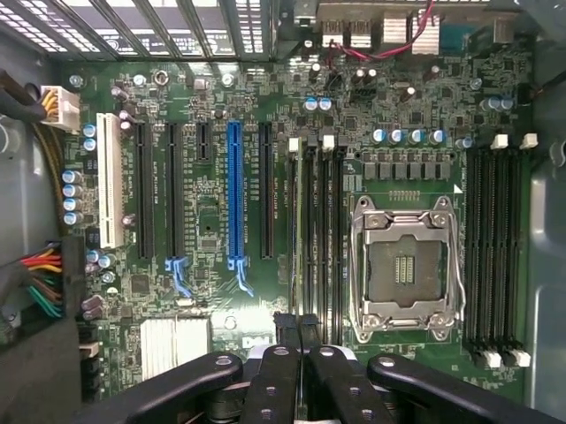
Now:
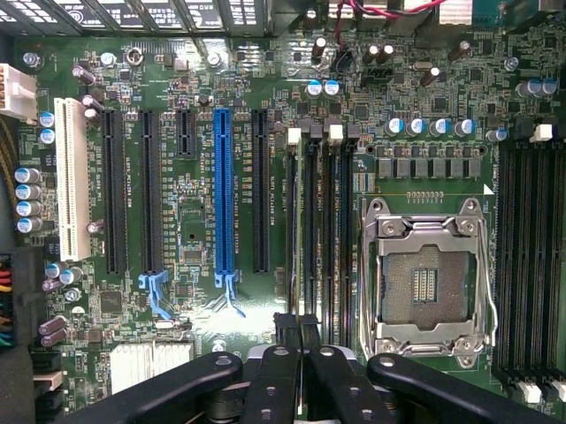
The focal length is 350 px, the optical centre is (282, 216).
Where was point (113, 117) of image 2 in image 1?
[144, 129]
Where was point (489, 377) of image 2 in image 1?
[460, 349]
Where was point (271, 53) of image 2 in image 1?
[274, 75]
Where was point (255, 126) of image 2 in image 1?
[261, 136]
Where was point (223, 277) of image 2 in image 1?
[235, 262]
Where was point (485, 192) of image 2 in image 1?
[455, 191]
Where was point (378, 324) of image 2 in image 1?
[365, 302]
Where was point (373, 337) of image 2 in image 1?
[361, 313]
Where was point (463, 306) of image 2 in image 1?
[437, 287]
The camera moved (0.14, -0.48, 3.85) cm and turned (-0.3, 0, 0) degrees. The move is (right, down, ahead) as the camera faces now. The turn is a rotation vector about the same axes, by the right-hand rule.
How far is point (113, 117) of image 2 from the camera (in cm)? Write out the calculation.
Same point in image 1: (144, 129)
Lens distortion: small
Corrected for the turn = (144, 129) rotated by (0.3, 0, 0) degrees = (144, 127)
Disparity in x = 144 - 113 = 31 px
Pixels from centre = 144 - 282 = -138 px
Depth = (focal length × move right - pixels from centre × move ahead) / disparity = (350 × 0.14 - (-138) × 3.85) / 31 = (49 - (-531.3)) / 31 = 580.3 / 31 = 18.7 cm
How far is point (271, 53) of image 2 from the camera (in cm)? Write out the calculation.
Same point in image 1: (274, 75)
Lens distortion: small
Corrected for the turn = (274, 75) rotated by (0.3, 0, 0) degrees = (274, 73)
Disparity in y = 73 - 53 = 20 px
Pixels from centre = 73 - 216 = -143 px
Depth = (focal length × move down - pixels from centre × move ahead) / disparity = (350 × (-0.48) - (-143) × 3.85) / 20 = (-168 - (-550.55)) / 20 = 382.55 / 20 = 19.1 cm
